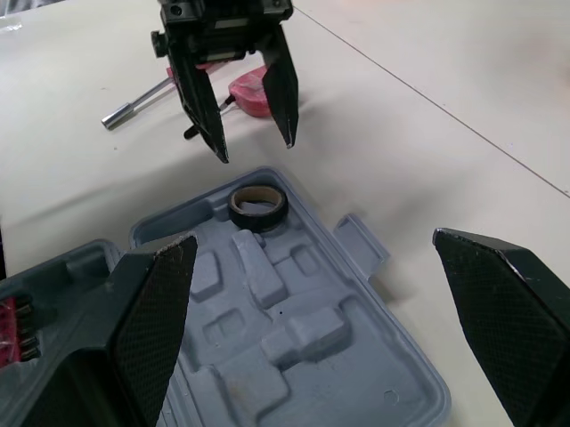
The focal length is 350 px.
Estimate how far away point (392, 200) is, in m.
0.271
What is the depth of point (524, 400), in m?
0.067
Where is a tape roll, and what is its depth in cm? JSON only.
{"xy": [256, 221], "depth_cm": 24.7}
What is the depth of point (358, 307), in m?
0.213
